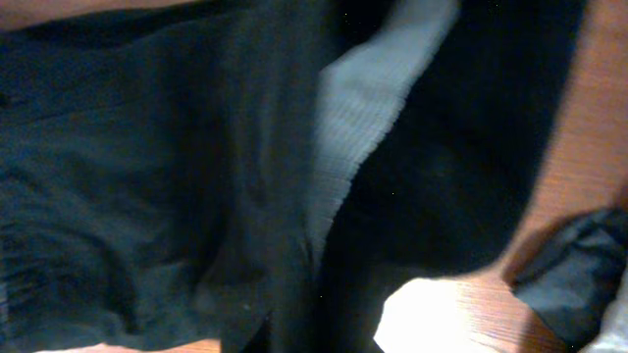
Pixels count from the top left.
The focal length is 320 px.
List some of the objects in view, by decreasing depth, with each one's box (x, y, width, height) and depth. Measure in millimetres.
1. dark gray cloth: [513, 210, 115, 141], 288 mm
2. dark gray cloth: [0, 0, 325, 352], 265 mm

